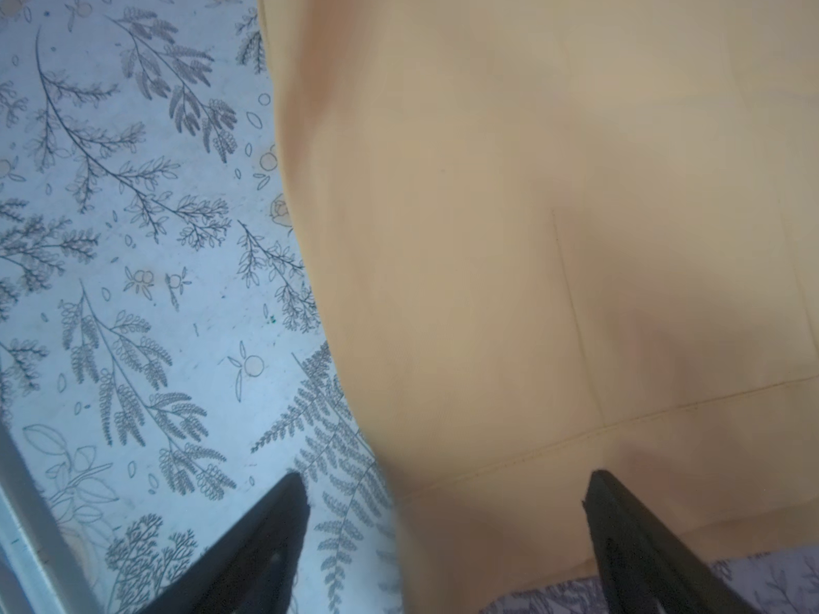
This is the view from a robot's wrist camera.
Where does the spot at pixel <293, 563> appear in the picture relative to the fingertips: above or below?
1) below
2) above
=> 1
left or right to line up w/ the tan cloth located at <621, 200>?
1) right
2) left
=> 1
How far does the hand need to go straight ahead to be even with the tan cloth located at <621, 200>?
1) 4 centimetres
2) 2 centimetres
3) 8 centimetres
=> 3
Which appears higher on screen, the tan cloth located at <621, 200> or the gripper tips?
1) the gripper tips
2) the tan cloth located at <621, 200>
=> 2
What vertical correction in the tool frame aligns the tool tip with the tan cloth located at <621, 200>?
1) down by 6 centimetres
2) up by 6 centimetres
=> 2
